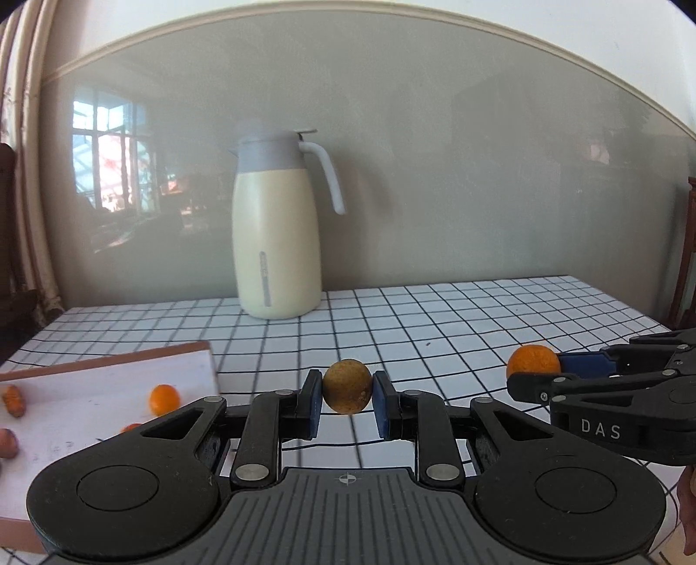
What is the distance between the camera and the point at (506, 449)?
[a] 3.3 cm [b] 6.5 cm
Answer: b
Let me know the depth of the point at (583, 290).
[a] 117.4 cm [b] 55.2 cm [c] 12.2 cm [d] 26.0 cm
Answer: b
camera to the point at (223, 113) longer than camera to the point at (416, 537)?
[a] Yes [b] No
Answer: a
How far away does the point at (591, 375) sit from the point where this was shot?
[a] 16.2 cm [b] 29.9 cm
Answer: a
Give the depth of the point at (297, 327) relative to the camera.
[a] 19.1 cm [b] 69.1 cm [c] 45.0 cm [d] 29.3 cm
Answer: c
the camera and the point at (270, 113) less than 80 cm apart?
[a] Yes [b] No
Answer: a
Estimate the true distance between the point at (416, 537) and the point at (591, 375).
[a] 9.8 cm [b] 18.7 cm
Answer: b
